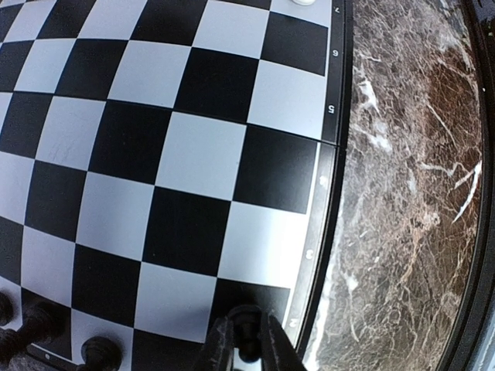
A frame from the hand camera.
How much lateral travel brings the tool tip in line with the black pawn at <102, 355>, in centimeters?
Left: 6.2 centimeters
